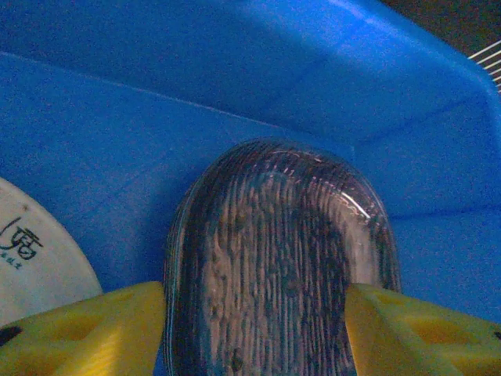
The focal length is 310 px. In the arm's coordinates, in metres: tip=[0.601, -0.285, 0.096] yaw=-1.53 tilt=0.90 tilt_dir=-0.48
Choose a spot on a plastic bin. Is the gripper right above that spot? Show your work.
Plastic bin: pixel (341, 77)
Going straight down, the gripper lands at: (209, 293)
Gap right in the image ~ 0.053 m
Gap up in the image ~ 0.101 m
Image right, in the arm's axes = (cos(yaw), sin(yaw)) = (cos(-1.53), sin(-1.53)) = (0.041, -0.999)
Image up, in the arm's axes = (-sin(yaw), cos(yaw)) = (0.999, 0.041)
Move = gap right * image right + gap up * image up = 0.053 * (0.041, -0.999) + 0.101 * (0.999, 0.041) = (0.103, -0.049) m
Goal = tip + move = (0.601, -0.285) + (0.103, -0.049) = (0.704, -0.334) m
Length of the move = sqrt(0.103**2 + (-0.049)**2) = 0.114 m
Lined up (within 0.02 m)? 0.114 >= 0.02, so no
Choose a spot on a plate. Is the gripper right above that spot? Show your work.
Plate: pixel (48, 274)
Going straight down, the gripper lands at: (209, 293)
Gap right in the image ~ -0.056 m
Gap up in the image ~ 0.006 m
Image right, in the arm's axes = (cos(yaw), sin(yaw)) = (cos(-1.53), sin(-1.53)) = (0.041, -0.999)
Image up, in the arm's axes = (-sin(yaw), cos(yaw)) = (0.999, 0.041)
Move = gap right * image right + gap up * image up = -0.056 * (0.041, -0.999) + 0.006 * (0.999, 0.041) = (0.004, 0.056) m
Goal = tip + move = (0.601, -0.285) + (0.004, 0.056) = (0.605, -0.229) m
Length of the move = sqrt(0.004**2 + 0.056**2) = 0.056 m
Lined up (within 0.02 m)? 0.056 >= 0.02, so no
